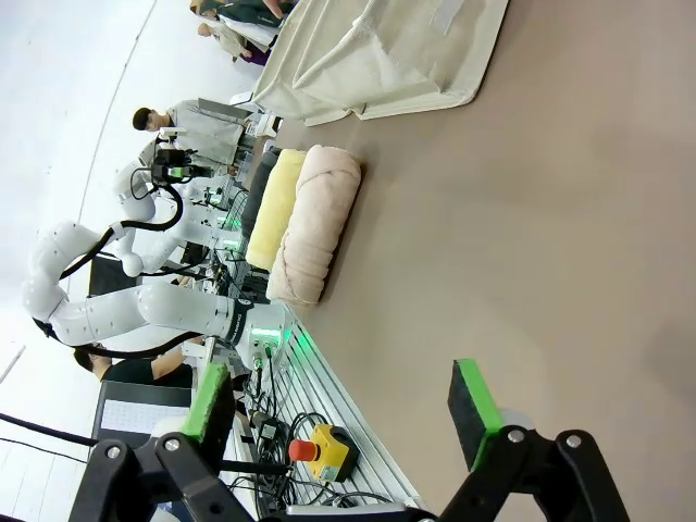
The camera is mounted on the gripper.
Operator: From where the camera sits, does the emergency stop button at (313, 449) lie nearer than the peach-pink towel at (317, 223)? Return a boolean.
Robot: False
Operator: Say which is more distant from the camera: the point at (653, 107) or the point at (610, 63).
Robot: The point at (610, 63).
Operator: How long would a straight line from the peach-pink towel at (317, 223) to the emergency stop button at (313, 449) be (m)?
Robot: ~0.373 meters.
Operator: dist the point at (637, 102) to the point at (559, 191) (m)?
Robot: ~0.083 meters.
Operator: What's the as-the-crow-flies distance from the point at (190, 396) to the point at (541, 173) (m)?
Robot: ~1.366 meters.
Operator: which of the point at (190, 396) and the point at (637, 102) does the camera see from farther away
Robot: The point at (190, 396).
